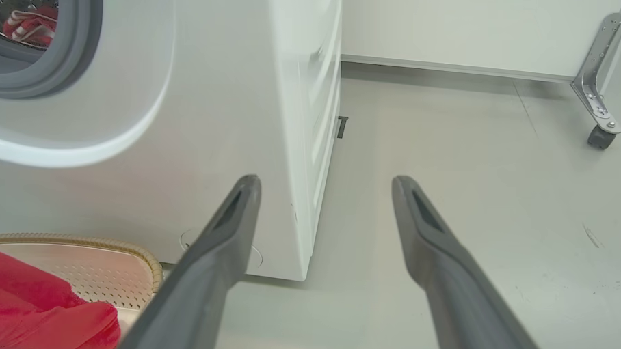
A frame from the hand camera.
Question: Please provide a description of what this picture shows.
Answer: Two grey gripper fingers extend over a pale floor beside a white front-loading laundry appliance, with a basket holding red fabric at the lower left and a metal leg with a black end at the right.

Question: I need to know if the spot at pixel [587, 74] is closer than 200 cm to the camera. (yes/no)
Answer: Yes

Question: Does the caster at [601, 138] sit beyond the 100 cm mark from the camera? (yes/no)
Answer: No

Question: what is distance of the spot at pixel [457, 3] to the camera
I need it in cm.
Answer: 67.6

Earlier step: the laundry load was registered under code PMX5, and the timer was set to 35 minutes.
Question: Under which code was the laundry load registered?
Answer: The laundry load was registered under code PMX5.

Question: Tell me how far into the scene the spot at pixel [430, 78] sits, measured from the camera. I need it in cm.
Answer: 87.2

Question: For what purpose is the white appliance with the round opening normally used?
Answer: It is normally used for washing or drying laundry.

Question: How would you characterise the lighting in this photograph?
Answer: Bright and fairly even.

